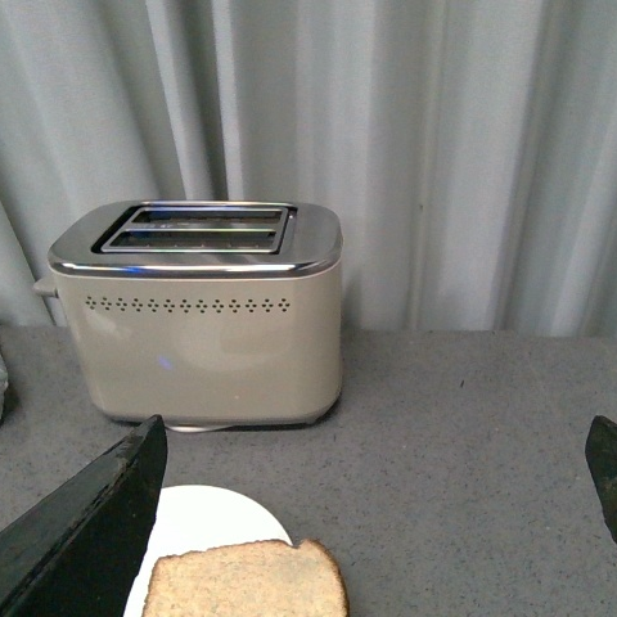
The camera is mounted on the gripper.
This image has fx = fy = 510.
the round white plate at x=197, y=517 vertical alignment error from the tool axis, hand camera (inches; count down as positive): +10.8
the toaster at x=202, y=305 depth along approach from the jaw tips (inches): 11.3
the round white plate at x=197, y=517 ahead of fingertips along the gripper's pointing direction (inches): 7.7
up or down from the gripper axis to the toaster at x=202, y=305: down
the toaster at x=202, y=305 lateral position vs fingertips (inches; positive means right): -4.2
